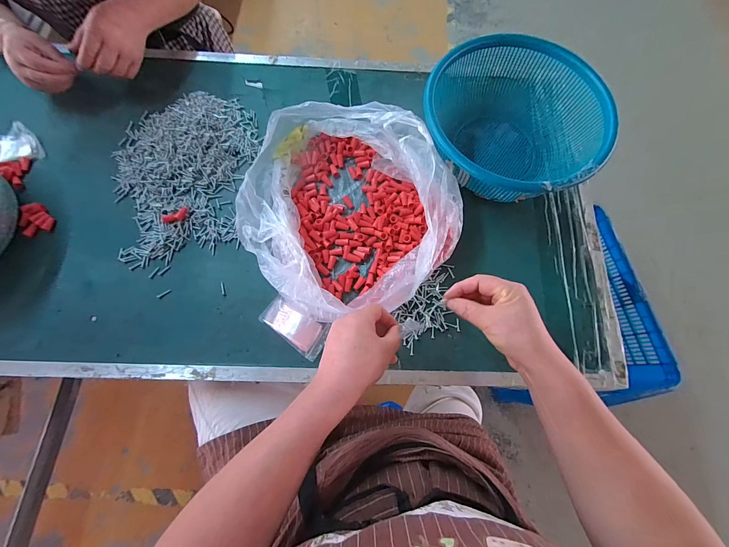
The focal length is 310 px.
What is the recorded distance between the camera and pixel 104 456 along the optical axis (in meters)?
1.044

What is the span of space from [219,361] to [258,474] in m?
0.231

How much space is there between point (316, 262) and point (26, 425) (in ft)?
3.710

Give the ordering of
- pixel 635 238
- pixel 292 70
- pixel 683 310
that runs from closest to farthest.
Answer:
pixel 292 70 → pixel 683 310 → pixel 635 238

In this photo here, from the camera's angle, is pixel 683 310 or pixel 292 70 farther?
pixel 683 310

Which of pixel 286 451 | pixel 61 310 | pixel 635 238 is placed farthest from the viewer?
pixel 635 238

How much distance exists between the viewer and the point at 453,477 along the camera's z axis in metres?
0.339

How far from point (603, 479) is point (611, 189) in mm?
1683

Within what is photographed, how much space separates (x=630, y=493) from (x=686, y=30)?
190.9 centimetres

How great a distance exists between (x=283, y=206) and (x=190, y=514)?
0.359 m

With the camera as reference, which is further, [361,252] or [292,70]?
[292,70]

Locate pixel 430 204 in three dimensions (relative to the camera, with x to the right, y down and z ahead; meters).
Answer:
(0.093, -0.098, 0.447)

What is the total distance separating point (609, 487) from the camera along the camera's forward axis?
0.919 ft

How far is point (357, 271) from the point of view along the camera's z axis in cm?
50.1

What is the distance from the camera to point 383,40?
1746 millimetres

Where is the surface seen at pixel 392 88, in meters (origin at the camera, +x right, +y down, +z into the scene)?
(0.053, -0.356, 0.602)

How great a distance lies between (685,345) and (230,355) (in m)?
1.760

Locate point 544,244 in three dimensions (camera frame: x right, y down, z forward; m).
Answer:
(0.304, -0.048, 0.530)

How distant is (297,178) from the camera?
0.539 metres

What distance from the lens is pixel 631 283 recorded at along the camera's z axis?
38.17 inches

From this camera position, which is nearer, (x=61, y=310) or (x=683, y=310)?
(x=61, y=310)

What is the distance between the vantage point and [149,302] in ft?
1.564

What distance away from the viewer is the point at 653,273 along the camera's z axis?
4.621 ft
